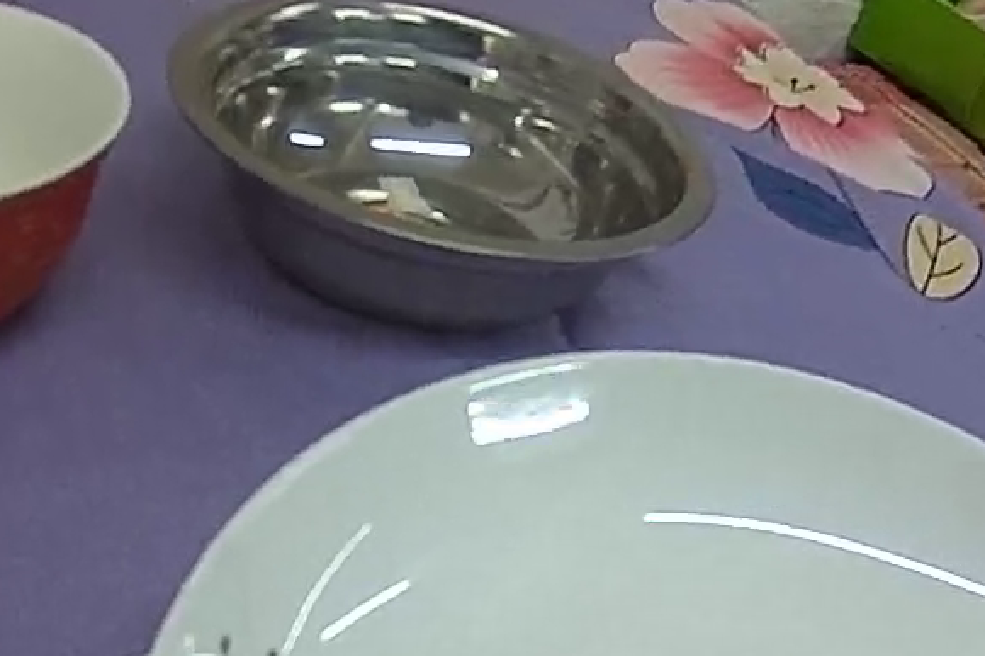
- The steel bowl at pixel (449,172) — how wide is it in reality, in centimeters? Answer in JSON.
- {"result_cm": 12.6}
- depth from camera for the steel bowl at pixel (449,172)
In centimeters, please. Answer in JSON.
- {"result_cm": 34.9}
